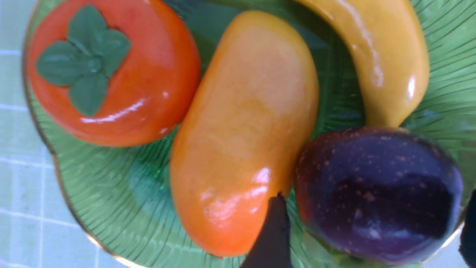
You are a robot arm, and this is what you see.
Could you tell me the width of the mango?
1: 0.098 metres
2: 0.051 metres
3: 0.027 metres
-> 2
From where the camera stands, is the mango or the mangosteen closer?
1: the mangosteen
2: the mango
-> 1
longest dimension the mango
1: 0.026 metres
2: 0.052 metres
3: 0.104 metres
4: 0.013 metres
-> 3
